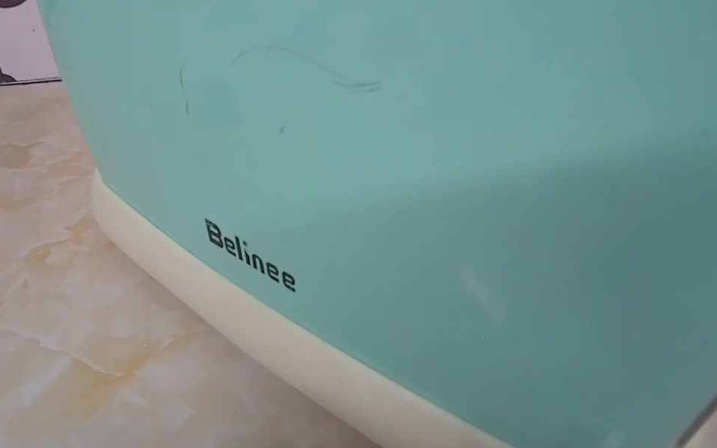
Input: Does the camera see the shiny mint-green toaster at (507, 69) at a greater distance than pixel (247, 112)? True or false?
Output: False
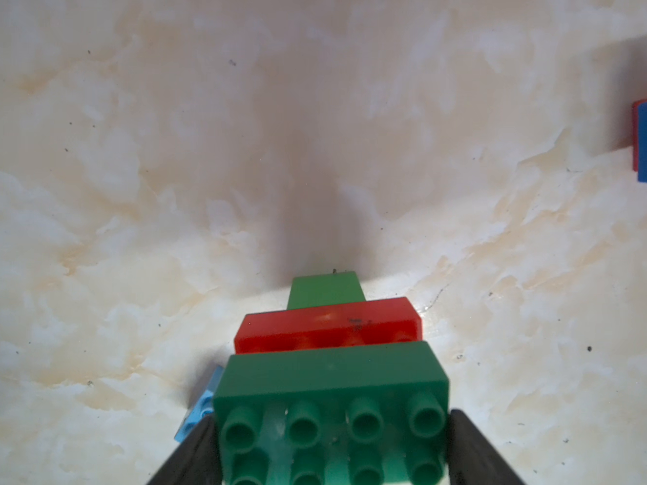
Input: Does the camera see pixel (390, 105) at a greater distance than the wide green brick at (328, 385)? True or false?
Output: True
